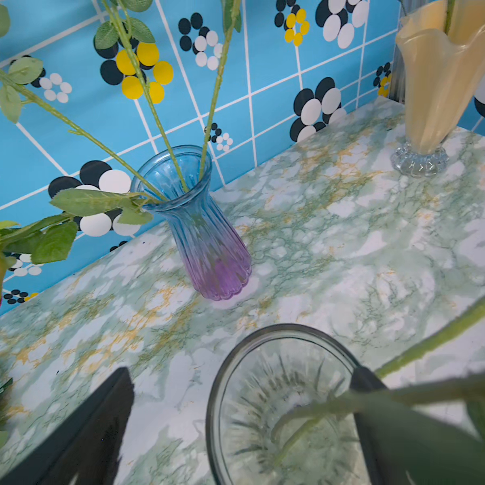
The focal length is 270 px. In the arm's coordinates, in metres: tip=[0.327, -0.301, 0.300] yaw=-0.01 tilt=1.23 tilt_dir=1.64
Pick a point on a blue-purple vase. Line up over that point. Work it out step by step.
Blue-purple vase: at (203, 235)
Where the gripper would land: (296, 462)
Offset right in the image ≈ -0.077 m
Offset up in the image ≈ 0.209 m
Image right, in the arm's axes = (cos(yaw), sin(yaw)) = (cos(-0.01), sin(-0.01)) = (1.000, -0.010)
Image up, in the arm's axes = (-sin(yaw), cos(yaw)) = (0.010, 1.000)
Move = offset right × image right + offset up × image up = -0.077 × (1.000, -0.010) + 0.209 × (0.010, 1.000) = (-0.075, 0.210) m
New position = tip + move = (0.327, -0.301) + (-0.075, 0.210) = (0.252, -0.091) m
Length of the move = √((-0.075)² + 0.210²) = 0.223 m
Lined up before moving (within 0.02 m)? 0.223 ≥ 0.02, so no
